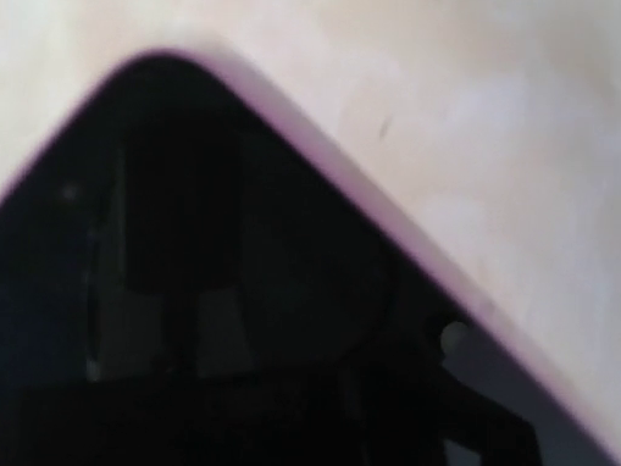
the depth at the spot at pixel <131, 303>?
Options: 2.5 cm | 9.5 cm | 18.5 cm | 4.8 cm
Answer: 9.5 cm
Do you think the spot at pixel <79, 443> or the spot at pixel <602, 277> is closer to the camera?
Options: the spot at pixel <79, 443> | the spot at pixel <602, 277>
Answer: the spot at pixel <79, 443>
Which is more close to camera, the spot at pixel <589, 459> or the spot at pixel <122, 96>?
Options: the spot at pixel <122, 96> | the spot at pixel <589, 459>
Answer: the spot at pixel <122, 96>
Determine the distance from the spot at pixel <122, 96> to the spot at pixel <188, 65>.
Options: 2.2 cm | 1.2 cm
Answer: 1.2 cm
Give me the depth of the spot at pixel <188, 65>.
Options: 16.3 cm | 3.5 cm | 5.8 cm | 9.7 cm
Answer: 9.7 cm
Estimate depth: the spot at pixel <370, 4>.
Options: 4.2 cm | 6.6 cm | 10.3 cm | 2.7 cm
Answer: 10.3 cm
